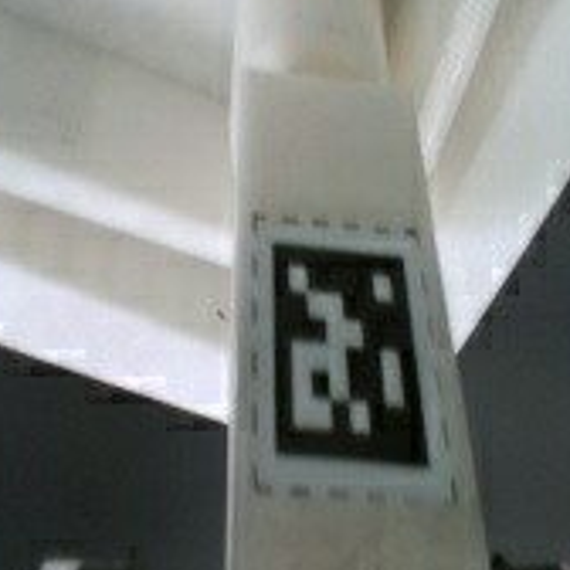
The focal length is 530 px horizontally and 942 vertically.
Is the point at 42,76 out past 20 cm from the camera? no
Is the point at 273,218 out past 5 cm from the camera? yes
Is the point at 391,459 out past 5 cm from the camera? yes
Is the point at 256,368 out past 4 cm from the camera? yes
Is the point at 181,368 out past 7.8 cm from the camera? yes
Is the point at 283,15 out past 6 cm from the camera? yes
